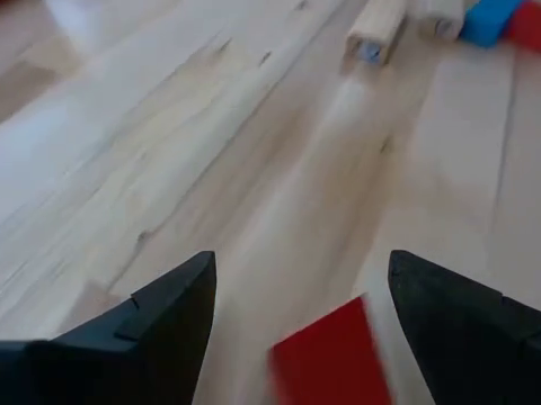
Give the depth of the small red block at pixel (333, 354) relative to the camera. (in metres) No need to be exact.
approximately 0.11 m
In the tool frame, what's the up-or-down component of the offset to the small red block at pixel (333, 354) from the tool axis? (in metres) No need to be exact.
down by 0.03 m
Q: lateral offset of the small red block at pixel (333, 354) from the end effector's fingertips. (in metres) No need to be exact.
right by 0.01 m
